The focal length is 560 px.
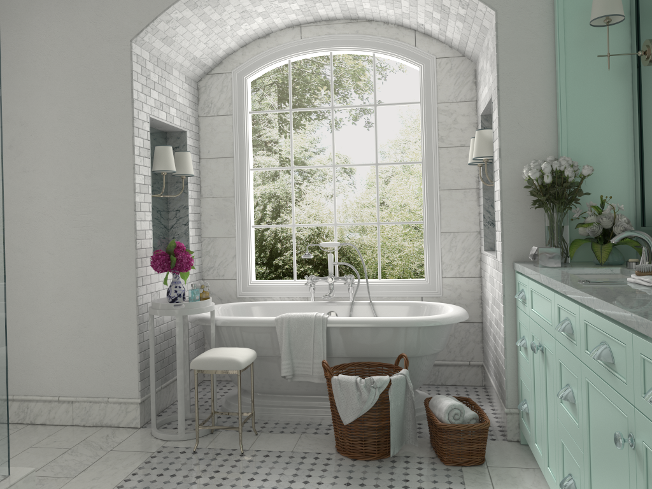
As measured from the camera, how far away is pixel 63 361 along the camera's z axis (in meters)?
4.09

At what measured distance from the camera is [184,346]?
164 inches

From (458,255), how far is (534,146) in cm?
148

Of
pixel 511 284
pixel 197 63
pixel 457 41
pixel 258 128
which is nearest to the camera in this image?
pixel 511 284

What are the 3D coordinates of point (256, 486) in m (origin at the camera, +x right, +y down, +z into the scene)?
(-0.37, 1.44, 3.06)

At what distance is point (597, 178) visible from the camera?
3.45m

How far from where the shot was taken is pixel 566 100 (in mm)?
3481

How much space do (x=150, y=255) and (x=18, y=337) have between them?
1130 millimetres

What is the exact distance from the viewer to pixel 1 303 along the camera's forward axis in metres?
2.80

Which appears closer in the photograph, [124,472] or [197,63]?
[124,472]

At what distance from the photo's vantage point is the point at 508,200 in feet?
11.8

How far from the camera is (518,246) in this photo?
358 centimetres

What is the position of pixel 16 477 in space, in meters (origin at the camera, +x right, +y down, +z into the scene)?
(-1.54, 1.27, 2.80)

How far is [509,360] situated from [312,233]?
22.3ft

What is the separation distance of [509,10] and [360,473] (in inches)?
117

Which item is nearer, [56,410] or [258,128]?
[56,410]

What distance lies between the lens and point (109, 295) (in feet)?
13.2

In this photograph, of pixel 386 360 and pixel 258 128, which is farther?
pixel 258 128

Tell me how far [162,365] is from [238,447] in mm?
1065

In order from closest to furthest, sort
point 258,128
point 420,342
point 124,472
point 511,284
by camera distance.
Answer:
point 124,472
point 511,284
point 420,342
point 258,128

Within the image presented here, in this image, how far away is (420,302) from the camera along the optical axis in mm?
4580

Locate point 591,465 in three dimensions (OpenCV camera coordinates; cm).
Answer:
(97, 90, 207)

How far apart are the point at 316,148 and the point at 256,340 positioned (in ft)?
21.4
